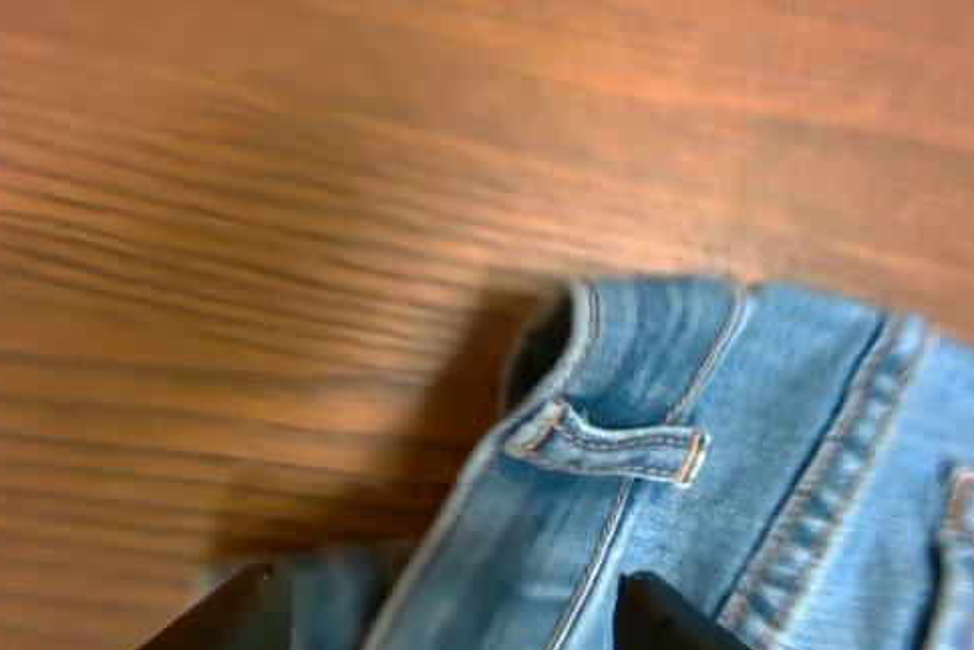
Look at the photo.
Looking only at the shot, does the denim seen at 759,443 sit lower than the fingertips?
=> no
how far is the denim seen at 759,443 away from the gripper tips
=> 80 mm
